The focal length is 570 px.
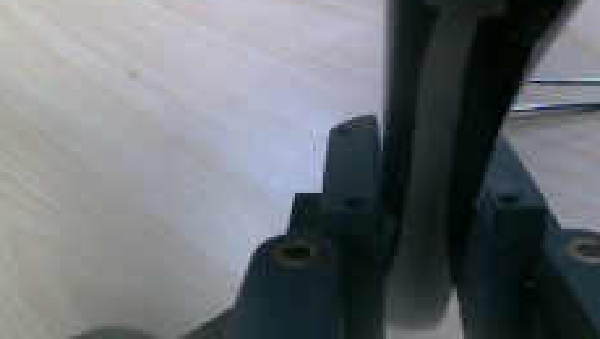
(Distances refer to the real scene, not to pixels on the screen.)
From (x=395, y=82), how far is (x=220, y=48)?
206mm

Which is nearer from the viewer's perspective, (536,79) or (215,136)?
(536,79)

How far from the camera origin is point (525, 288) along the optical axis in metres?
0.076

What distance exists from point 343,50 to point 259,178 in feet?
0.218

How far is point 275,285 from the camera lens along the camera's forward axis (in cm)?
6.7

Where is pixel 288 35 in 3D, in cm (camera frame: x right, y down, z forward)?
(-0.5, -6.0, 25.2)

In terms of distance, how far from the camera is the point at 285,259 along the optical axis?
7.2 cm

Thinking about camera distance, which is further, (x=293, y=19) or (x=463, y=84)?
(x=293, y=19)

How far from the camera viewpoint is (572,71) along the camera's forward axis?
202 millimetres

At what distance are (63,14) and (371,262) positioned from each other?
28.1 centimetres

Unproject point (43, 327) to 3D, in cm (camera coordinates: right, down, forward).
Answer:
(-8.8, 5.4, 21.1)

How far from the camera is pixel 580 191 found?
0.584 ft

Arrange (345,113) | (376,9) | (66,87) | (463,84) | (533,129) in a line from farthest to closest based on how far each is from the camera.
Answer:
(66,87)
(376,9)
(345,113)
(533,129)
(463,84)

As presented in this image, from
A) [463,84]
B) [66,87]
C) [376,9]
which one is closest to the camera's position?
[463,84]

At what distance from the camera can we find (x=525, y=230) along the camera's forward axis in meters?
0.074

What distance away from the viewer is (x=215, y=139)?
0.762 feet

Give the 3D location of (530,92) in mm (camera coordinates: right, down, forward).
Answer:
(86, -29, 202)

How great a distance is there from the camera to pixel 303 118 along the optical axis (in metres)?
0.225

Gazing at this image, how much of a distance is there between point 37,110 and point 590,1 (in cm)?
24.8

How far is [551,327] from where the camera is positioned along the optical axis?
2.69 inches

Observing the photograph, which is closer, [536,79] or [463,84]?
[463,84]

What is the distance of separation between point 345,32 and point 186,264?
11.6cm

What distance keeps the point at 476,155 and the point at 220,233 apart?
0.150m
